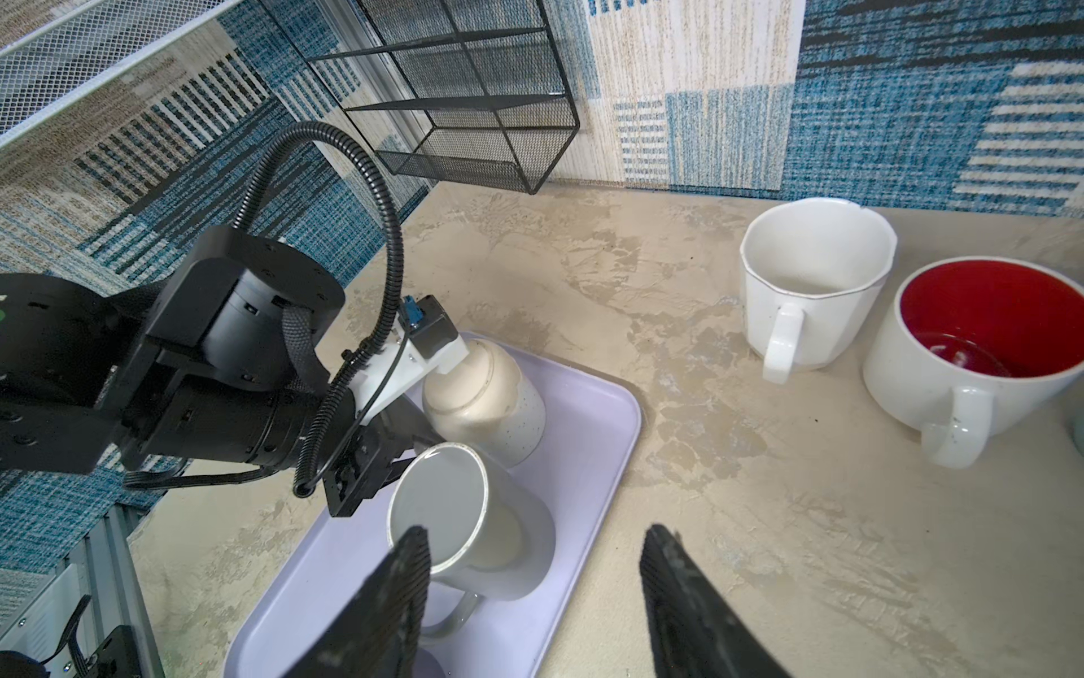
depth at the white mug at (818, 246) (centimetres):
28.3
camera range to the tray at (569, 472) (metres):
0.337
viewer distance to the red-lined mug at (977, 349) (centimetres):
27.1
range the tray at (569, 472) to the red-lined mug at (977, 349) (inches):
12.2
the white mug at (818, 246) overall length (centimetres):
12.1
